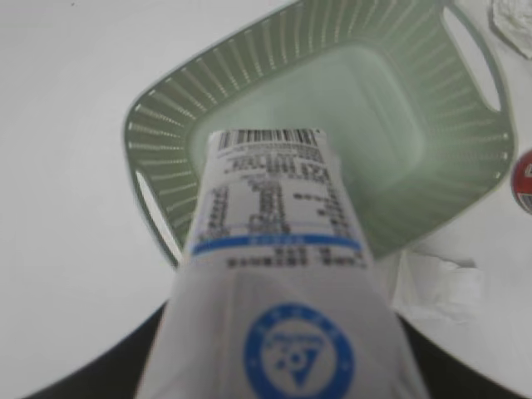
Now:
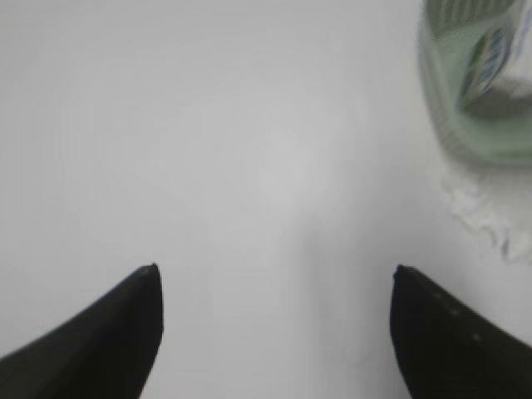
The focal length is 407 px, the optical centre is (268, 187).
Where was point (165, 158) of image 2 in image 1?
out of view
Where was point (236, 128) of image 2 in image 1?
[8, 262]
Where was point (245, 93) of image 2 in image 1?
[6, 218]
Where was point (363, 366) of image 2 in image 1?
out of view
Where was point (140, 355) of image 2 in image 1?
on the gripper
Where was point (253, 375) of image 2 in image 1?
out of view
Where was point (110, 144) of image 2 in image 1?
out of view
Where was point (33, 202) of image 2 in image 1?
out of view
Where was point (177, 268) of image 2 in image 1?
out of view
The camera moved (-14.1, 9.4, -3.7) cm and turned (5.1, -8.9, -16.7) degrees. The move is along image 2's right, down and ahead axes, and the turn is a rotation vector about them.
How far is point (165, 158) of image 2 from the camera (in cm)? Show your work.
Same point in image 1: out of view, so can't triangulate
Estimated depth ≈ 41.2 cm
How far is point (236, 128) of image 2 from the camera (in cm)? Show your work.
Same point in image 1: (8, 262)
Lens distortion: small
With the camera's turn undone = (8, 262) rotated by (-5.1, 8.9, 16.7) degrees = (72, 228)
Shift in x = 72 − 236 = -164 px
Pixels from centre = 72 − 268 = -196 px
Depth = (focal length × move right − pixels from centre × move ahead) / shift = (407 × (-14.1) − (-196) × (-3.7)) / (-164) = (-5738.7 − 725.2) / (-164) = -6463.9 / (-164) = 39.4 cm
